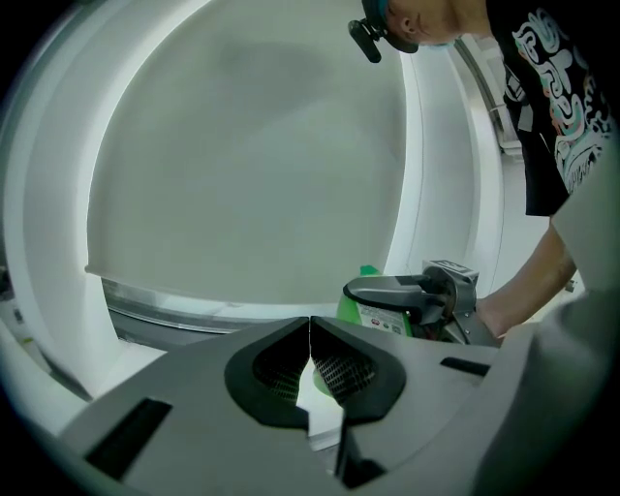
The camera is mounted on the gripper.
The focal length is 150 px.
**Would you say the spot at (390,359) is behind the spot at (365,306), depth-wise, from the camera's view? Reply YES or NO.**
NO

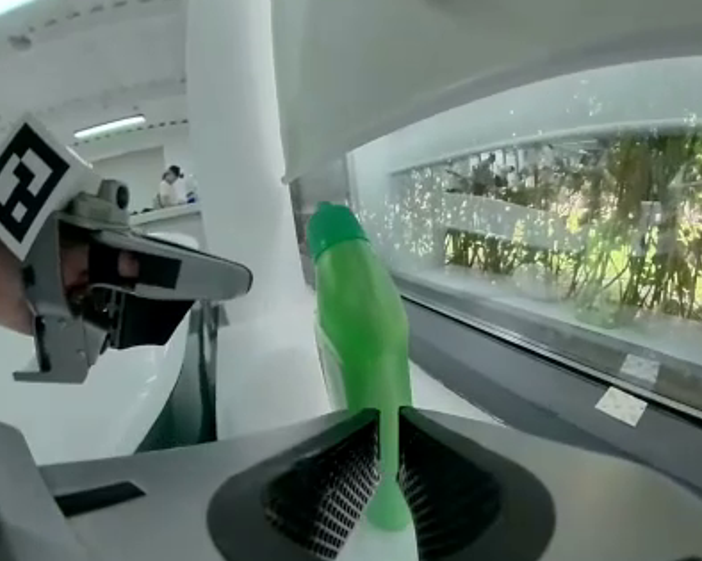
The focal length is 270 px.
**Would you say the spot at (309,433) is behind the spot at (195,52), depth-wise, from the camera's view? Reply YES or NO.**
NO

